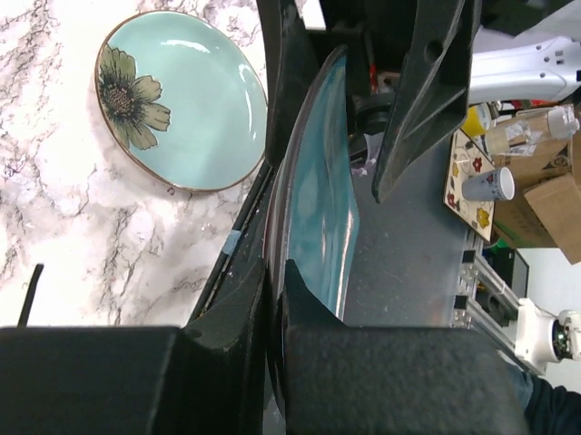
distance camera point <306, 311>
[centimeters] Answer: 9.0
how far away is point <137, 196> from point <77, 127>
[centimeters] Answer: 8.4
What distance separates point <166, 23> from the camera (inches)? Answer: 14.9
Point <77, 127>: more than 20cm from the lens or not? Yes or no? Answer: yes
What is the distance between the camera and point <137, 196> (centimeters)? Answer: 36.5
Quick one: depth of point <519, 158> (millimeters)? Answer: 915
